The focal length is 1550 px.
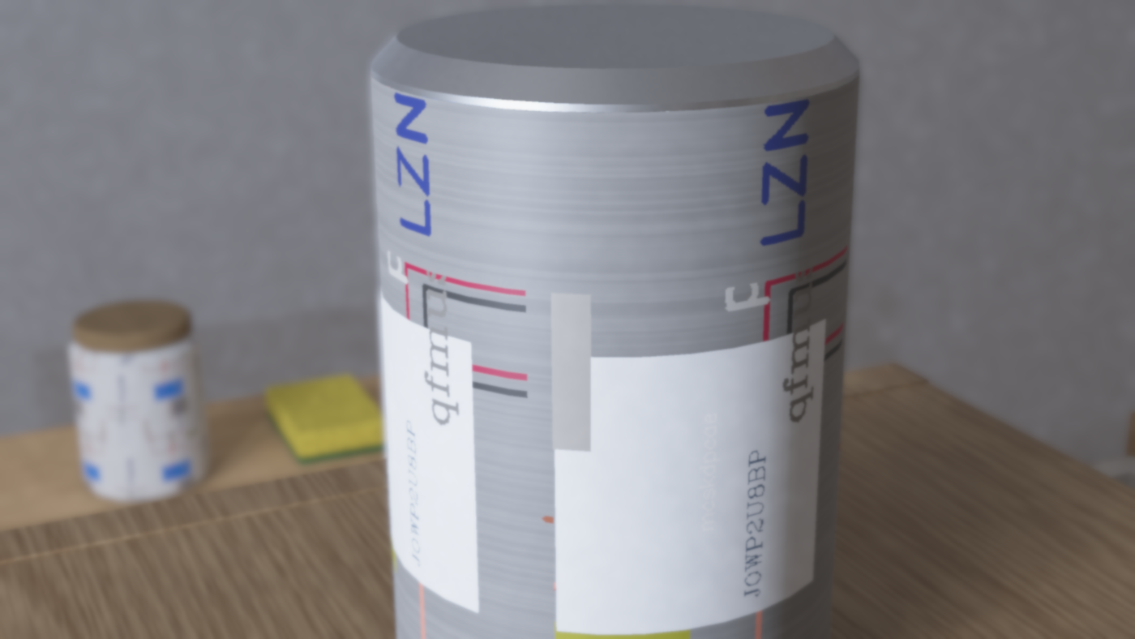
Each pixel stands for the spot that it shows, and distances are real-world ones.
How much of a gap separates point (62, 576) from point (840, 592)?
5.93 inches

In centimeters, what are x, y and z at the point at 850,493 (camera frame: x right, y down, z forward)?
(6.1, 3.8, 33.7)

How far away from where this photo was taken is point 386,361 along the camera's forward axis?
0.794ft

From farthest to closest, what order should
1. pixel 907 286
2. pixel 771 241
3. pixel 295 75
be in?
1. pixel 907 286
2. pixel 295 75
3. pixel 771 241

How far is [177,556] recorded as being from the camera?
311 millimetres

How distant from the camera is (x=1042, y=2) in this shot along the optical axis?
118.31 inches

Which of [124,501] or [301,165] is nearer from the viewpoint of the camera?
[124,501]

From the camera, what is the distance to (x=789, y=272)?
21.8cm

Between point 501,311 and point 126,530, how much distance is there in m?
0.141

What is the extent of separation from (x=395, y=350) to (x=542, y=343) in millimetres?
31

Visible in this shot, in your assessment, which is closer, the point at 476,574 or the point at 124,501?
the point at 476,574

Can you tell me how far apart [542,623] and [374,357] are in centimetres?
241.0

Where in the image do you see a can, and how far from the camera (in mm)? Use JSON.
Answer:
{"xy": [614, 319], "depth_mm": 211}

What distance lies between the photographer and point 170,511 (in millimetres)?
329

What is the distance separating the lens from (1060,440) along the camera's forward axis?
11.076ft

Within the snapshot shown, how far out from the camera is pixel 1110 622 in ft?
0.932

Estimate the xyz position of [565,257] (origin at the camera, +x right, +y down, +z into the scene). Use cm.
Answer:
(0.0, -0.8, 20.9)

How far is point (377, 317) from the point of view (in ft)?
8.525
